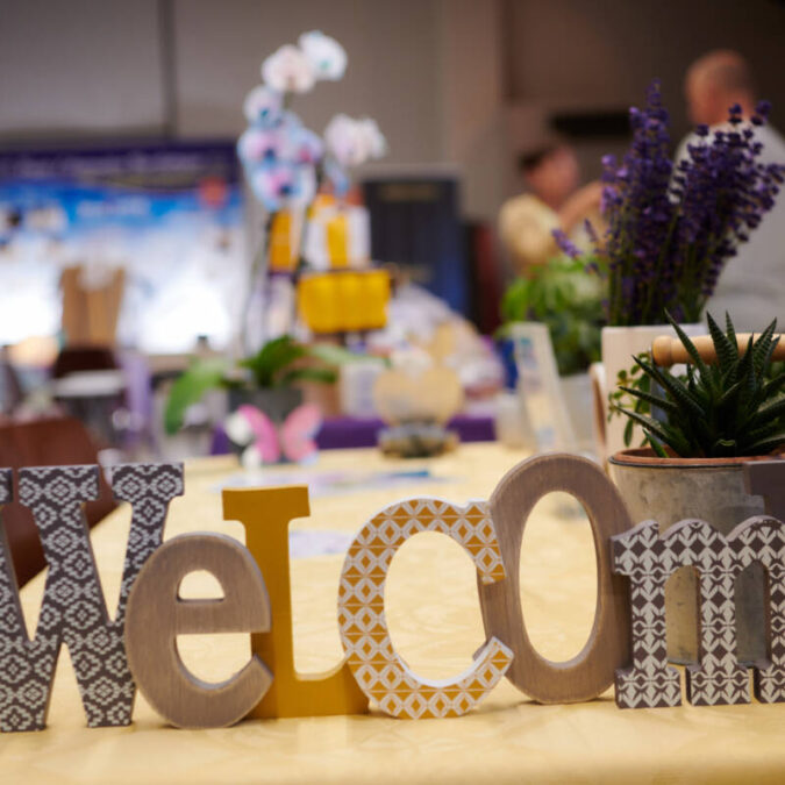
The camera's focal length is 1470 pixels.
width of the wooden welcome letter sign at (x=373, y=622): 4.0 inches
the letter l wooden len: 5.3 inches
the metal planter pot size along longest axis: 5.5 inches
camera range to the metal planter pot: 34.3 inches
